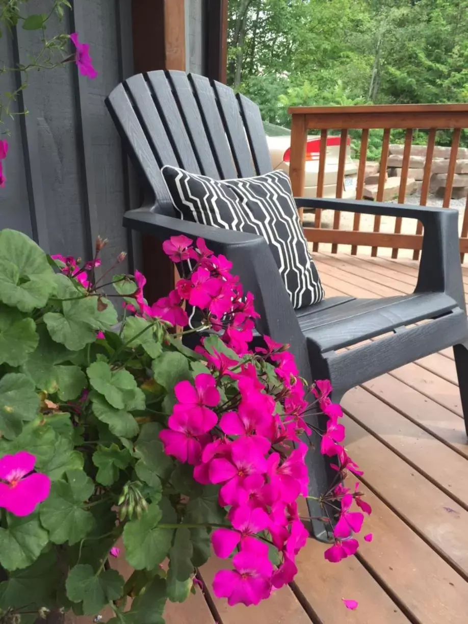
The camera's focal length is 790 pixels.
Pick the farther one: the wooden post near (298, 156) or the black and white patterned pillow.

wooden post

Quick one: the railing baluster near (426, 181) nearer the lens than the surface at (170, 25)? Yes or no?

No

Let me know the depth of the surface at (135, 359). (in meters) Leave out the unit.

1.47

